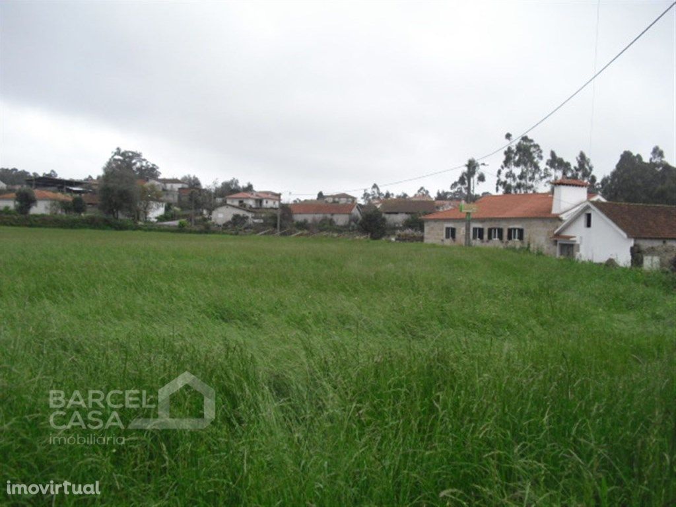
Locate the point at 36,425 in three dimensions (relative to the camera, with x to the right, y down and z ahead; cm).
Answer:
(-198, 113, 313)

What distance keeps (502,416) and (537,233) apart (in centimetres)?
3987

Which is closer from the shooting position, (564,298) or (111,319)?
(111,319)

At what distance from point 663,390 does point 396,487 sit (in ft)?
8.28

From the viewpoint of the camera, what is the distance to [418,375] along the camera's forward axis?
407cm

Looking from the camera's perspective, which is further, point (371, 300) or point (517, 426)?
point (371, 300)

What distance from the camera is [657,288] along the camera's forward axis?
13250 mm

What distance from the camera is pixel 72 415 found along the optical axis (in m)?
3.26

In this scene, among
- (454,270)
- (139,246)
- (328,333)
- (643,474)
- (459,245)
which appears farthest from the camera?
(459,245)

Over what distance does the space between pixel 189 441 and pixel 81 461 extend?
0.63m

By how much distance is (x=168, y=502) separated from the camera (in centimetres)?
269

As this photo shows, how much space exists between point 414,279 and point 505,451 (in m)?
8.90

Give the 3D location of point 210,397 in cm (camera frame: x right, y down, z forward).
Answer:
(-100, 112, 373)

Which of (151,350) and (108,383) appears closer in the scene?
(108,383)

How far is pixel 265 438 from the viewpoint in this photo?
3123 mm

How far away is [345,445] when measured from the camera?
10.1ft

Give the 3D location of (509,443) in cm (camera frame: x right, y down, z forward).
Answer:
(113, 125, 315)

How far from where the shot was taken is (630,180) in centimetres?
5062

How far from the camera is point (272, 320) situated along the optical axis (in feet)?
23.8

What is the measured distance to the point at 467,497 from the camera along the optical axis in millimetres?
2775

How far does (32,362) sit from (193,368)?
4.43ft

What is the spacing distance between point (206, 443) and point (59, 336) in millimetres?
3095

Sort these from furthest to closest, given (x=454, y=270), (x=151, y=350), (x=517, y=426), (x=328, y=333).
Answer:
(x=454, y=270), (x=328, y=333), (x=151, y=350), (x=517, y=426)
